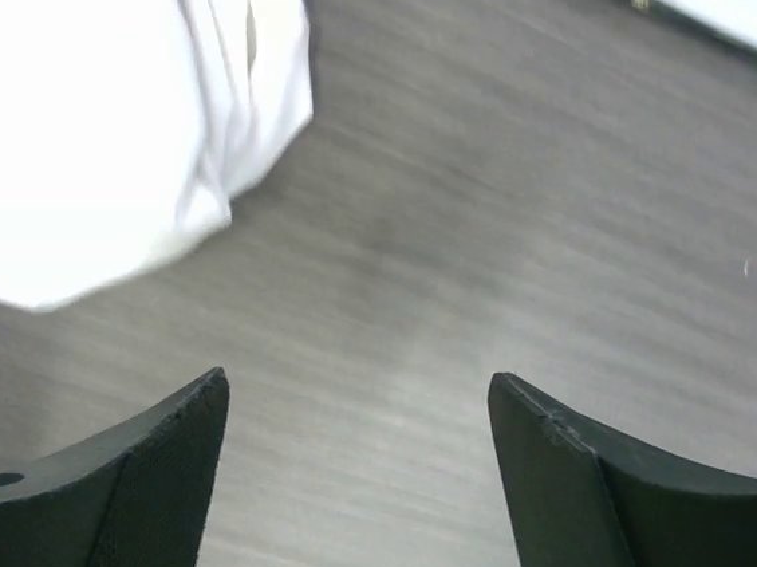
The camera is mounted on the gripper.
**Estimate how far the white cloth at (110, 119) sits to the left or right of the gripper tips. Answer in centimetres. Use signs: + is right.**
-8.2

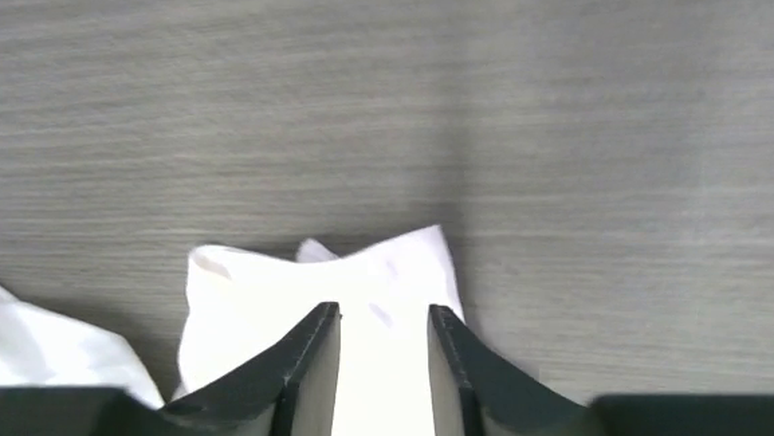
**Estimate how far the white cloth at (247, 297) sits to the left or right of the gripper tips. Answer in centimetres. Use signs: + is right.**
-6.2

